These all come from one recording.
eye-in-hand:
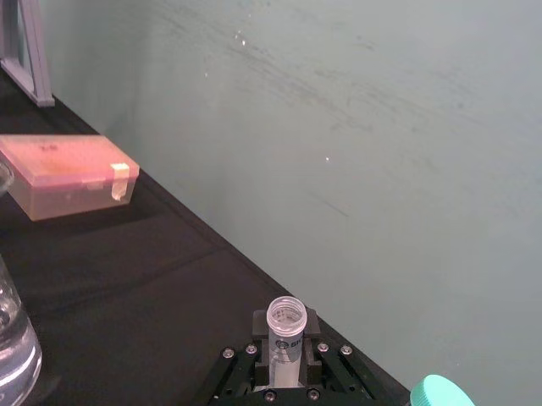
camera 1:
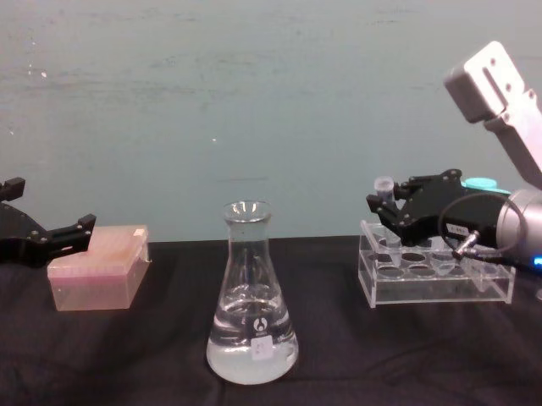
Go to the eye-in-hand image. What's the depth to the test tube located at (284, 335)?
14.2 cm
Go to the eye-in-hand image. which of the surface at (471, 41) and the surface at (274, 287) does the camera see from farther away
the surface at (471, 41)
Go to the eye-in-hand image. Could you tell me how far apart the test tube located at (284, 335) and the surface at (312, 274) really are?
65.7 cm
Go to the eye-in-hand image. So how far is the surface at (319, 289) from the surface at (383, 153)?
34.6 cm
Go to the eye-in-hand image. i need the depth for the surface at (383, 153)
63.8 cm
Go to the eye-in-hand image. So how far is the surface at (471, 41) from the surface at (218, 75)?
52.5 cm
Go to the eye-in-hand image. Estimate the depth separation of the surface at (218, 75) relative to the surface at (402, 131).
18.8 cm
